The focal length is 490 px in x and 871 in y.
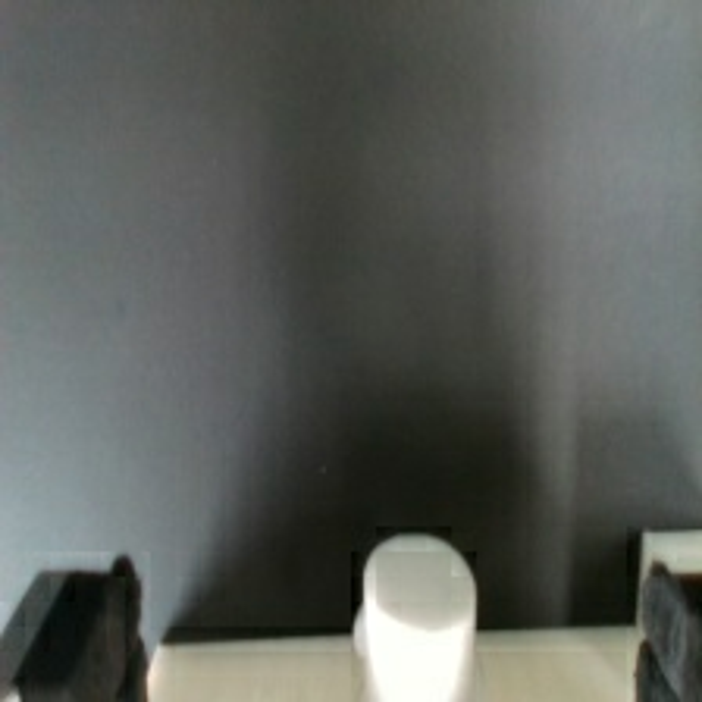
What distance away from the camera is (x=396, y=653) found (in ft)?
0.272

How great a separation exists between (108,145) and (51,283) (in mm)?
22

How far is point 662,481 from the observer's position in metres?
0.121

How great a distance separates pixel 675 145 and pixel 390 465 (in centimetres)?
7.5

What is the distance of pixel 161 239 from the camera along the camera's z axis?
0.359ft

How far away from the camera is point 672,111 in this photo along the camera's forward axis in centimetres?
10.9

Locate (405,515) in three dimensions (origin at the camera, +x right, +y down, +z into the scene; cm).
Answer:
(1.2, 2.3, 12.0)

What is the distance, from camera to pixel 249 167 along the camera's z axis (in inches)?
4.25

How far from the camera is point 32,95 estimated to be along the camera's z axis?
0.104 metres

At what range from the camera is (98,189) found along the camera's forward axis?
0.107m

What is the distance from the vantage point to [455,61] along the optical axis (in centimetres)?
10.6

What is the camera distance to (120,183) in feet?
0.353

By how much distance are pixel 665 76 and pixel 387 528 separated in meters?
0.084

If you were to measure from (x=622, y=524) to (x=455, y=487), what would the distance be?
0.042 meters

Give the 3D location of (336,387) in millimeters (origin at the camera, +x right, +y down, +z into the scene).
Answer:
(-4, 5, 115)

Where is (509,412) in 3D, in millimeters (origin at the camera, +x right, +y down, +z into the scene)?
(36, 9, 117)

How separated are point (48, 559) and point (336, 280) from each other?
0.079 metres

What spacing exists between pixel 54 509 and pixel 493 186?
0.360 ft
